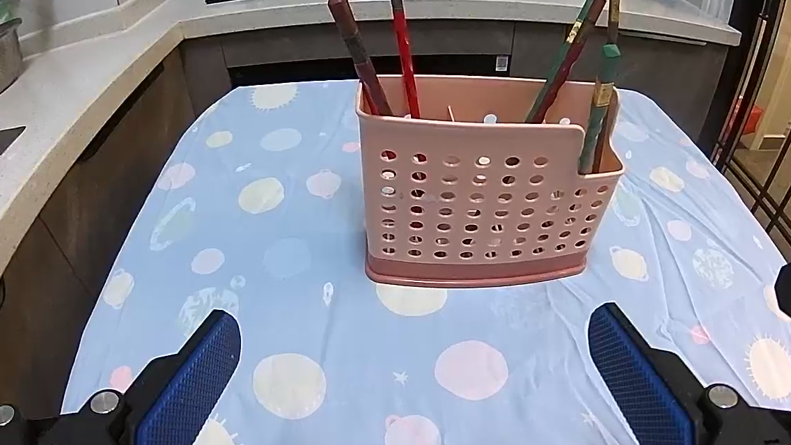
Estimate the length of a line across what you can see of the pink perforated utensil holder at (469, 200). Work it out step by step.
True span ≈ 15.9 cm
Edge pixels: (489, 77), (489, 285)
Span in the image = 285 - 77 = 208 px
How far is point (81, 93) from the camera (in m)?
0.479
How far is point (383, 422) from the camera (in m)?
0.239
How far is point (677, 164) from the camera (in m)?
0.466
